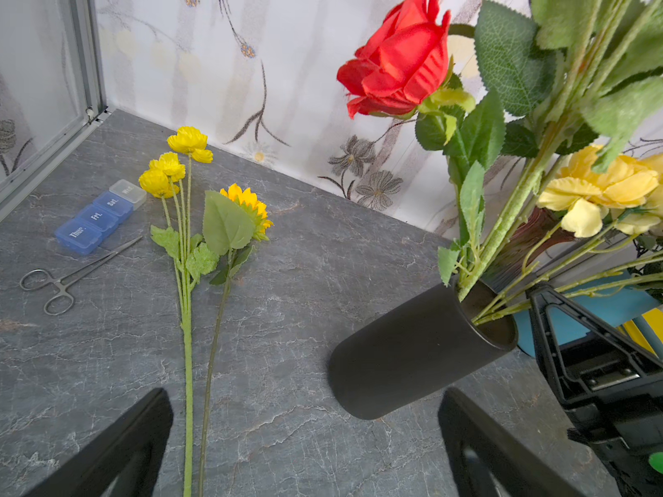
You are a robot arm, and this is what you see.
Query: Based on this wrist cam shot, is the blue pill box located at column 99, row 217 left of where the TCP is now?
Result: yes
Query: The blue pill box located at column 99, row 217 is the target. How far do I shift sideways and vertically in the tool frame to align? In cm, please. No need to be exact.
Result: You'd move 25 centimeters to the left and 4 centimeters down.
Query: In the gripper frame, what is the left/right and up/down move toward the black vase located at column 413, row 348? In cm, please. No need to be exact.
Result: The in-plane displacement from the gripper axis to the black vase located at column 413, row 348 amounts to 10 centimeters to the right and 11 centimeters down.
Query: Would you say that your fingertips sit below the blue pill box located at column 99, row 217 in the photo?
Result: Yes.
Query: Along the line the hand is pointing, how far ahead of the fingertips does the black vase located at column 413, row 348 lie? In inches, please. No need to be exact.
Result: Something like 5 inches.
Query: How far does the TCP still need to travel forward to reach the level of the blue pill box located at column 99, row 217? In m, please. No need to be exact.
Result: Estimated 0.26 meters.
